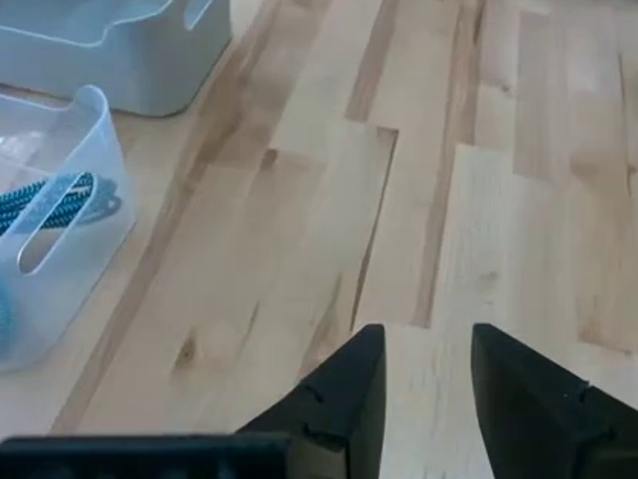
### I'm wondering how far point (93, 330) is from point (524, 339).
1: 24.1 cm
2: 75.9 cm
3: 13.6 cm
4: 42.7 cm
1: 24.1 cm

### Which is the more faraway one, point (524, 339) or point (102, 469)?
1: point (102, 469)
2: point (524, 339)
2: point (524, 339)

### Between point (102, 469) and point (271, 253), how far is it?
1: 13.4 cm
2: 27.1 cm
2: 27.1 cm

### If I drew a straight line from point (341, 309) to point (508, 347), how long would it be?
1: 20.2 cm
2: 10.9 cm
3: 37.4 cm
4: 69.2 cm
1: 20.2 cm

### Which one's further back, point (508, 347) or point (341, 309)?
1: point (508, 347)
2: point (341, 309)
2: point (341, 309)

